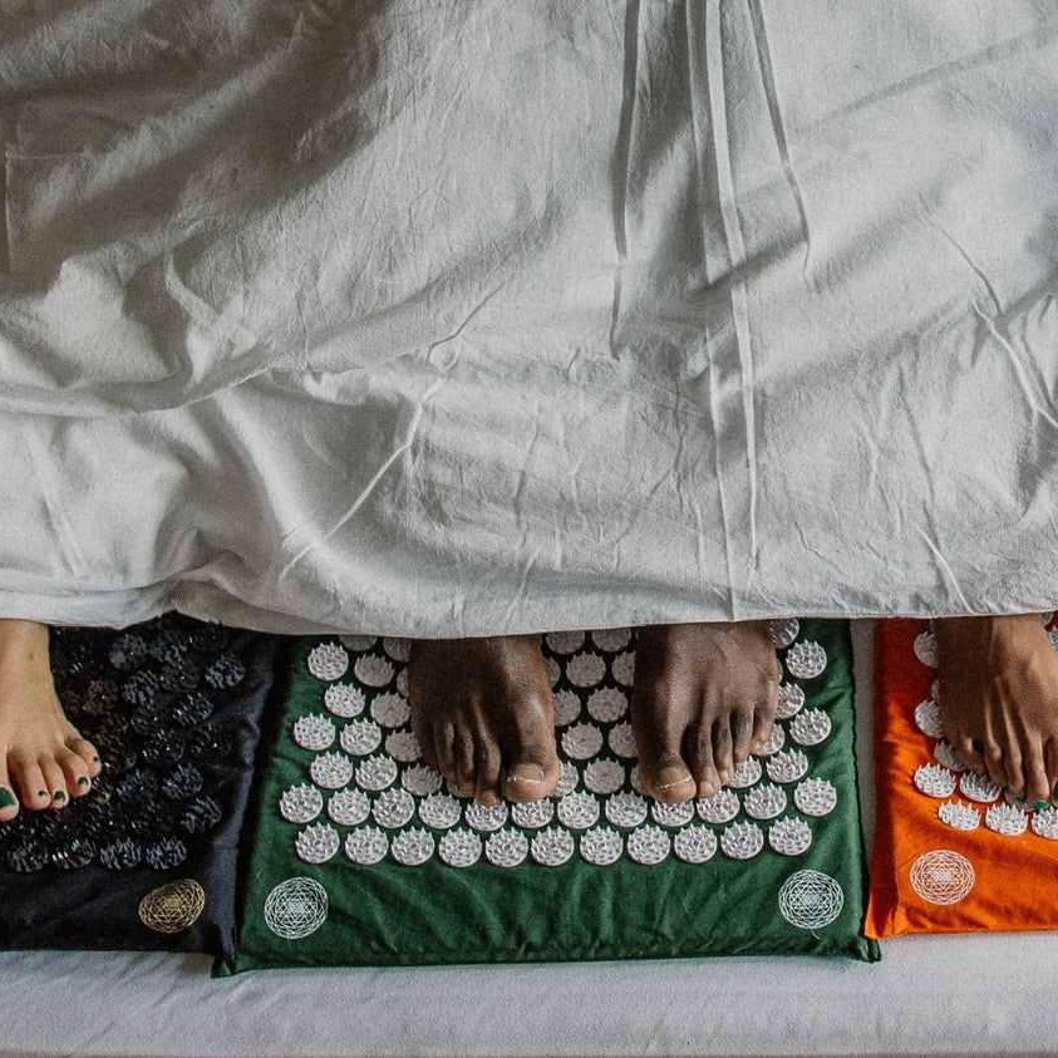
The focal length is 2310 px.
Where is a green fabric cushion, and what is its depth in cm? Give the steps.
Pixel: (559, 836)
Endpoints: (254, 831), (857, 825)
Size in pixels = √((857 - 254)² + (831 - 825)²) = 603 px
Actual size ≈ 39.8 cm
Depth = focal length · actual size / size in pixels = 2310 · 39.8 / 603 = 152.5 cm
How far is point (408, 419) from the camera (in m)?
1.493
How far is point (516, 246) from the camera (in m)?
1.478
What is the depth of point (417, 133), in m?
1.455
